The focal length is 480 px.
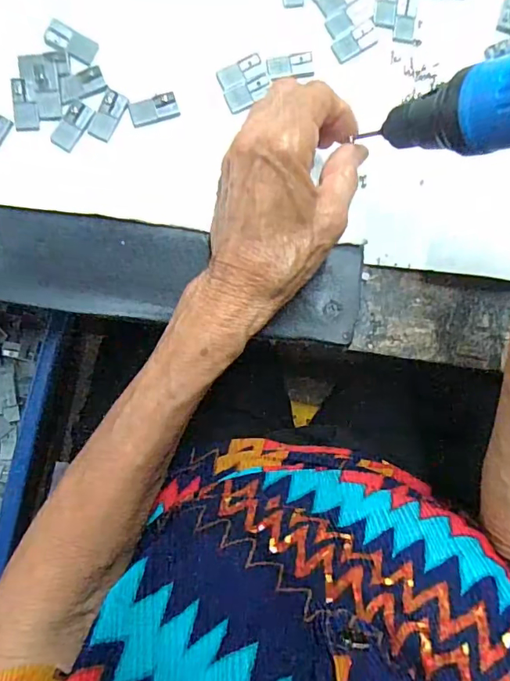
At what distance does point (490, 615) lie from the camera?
20.3 centimetres

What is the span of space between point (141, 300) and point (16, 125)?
11.8 centimetres

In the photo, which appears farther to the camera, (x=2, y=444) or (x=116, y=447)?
(x=2, y=444)

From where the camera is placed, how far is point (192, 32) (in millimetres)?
282

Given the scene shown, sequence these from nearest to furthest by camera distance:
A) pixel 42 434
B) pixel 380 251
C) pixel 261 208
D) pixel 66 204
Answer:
pixel 261 208 < pixel 66 204 < pixel 380 251 < pixel 42 434

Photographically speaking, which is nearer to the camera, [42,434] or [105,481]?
[105,481]

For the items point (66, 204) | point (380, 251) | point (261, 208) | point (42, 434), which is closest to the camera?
point (261, 208)

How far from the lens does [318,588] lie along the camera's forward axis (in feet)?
0.760

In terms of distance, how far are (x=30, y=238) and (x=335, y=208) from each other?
158mm

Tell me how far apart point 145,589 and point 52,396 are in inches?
7.64

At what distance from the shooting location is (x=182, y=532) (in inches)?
9.77

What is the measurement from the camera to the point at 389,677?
0.181 metres

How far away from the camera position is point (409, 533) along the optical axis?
0.251 meters

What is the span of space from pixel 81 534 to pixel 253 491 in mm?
107

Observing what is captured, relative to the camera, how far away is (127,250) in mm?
261

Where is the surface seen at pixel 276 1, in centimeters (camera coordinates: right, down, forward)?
(1.3, -20.1, 28.7)

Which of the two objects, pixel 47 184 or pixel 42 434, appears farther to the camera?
pixel 42 434

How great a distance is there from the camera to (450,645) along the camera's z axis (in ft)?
0.643

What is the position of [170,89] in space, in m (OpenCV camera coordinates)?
(-0.049, -0.143, 0.277)

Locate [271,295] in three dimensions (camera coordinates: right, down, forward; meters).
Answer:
(0.007, -0.021, 0.225)

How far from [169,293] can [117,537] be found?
127mm

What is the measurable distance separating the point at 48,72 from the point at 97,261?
0.109 metres

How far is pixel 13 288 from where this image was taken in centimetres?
25.3
